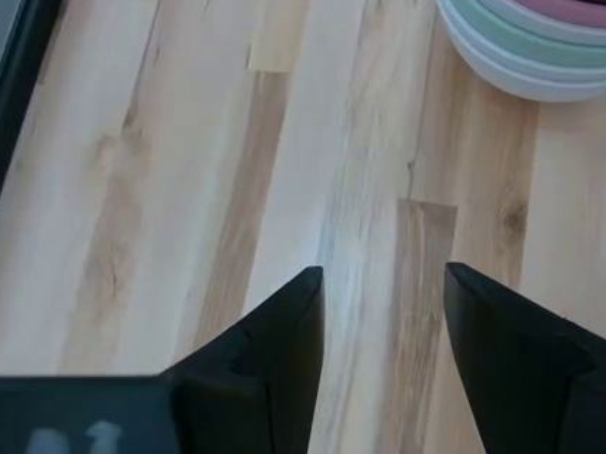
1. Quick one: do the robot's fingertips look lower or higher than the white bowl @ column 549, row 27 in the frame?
The robot's fingertips are lower in the frame.
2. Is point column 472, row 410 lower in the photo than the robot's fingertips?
Yes.
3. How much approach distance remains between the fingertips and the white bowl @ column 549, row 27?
Approximately 10.7 centimeters.
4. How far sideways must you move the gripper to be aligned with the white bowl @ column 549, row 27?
7.7 centimeters right or so.
